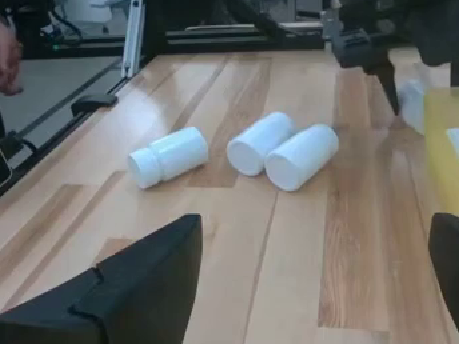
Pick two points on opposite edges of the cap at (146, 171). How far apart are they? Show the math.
Actual size ~ 3.6 cm
Edges: (139, 149), (151, 186)
Size in the image = sqrt((151 - 139)**2 + (186 - 149)**2) = 39 px
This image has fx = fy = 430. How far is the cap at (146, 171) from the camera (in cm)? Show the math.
Depth = focal length * actual size / size in the image = 430 * 3.6 / 39 = 39.7 cm
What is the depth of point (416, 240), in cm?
32.8
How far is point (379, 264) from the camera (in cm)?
31.1
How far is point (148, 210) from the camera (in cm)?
38.4
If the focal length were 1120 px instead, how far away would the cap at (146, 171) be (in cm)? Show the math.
Depth = focal length * actual size / size in the image = 1120 * 3.6 / 39 = 103.4 cm
